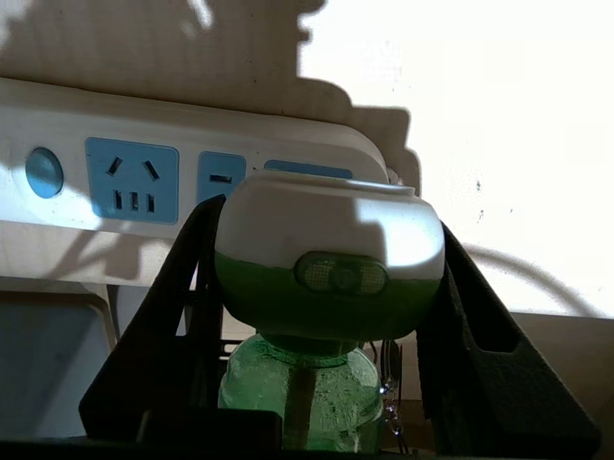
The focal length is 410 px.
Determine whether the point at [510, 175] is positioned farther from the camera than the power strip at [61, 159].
Yes
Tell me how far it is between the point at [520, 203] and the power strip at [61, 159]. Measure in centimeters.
Approx. 21.7 centimeters
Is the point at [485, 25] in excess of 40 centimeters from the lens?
No
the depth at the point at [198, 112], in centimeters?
Approx. 15.7 centimeters
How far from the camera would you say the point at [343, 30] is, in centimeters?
Approx. 16.1 centimeters
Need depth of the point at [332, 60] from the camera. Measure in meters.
Approx. 0.167 meters
